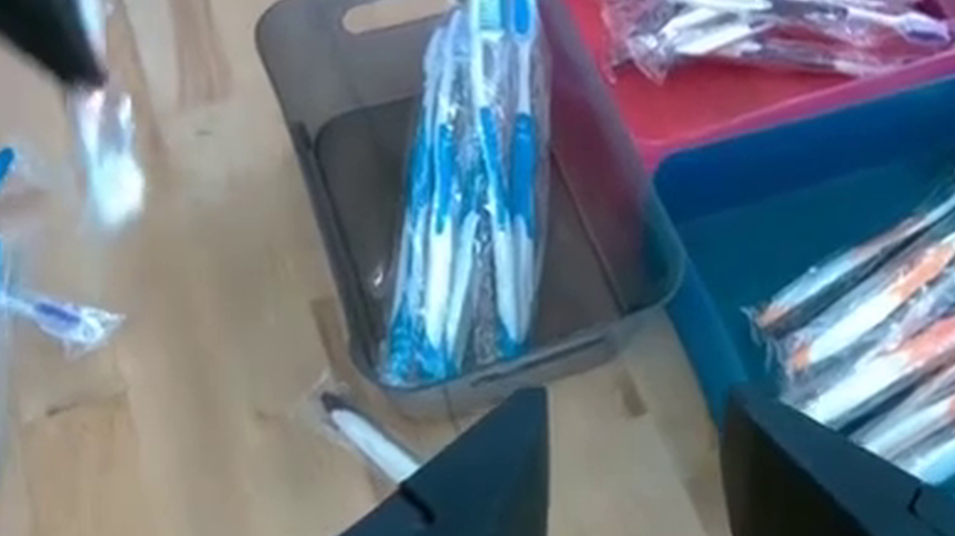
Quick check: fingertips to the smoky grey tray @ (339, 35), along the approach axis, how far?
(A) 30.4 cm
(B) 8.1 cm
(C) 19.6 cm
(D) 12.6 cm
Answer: A
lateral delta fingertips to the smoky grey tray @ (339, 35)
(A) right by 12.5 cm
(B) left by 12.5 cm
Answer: B
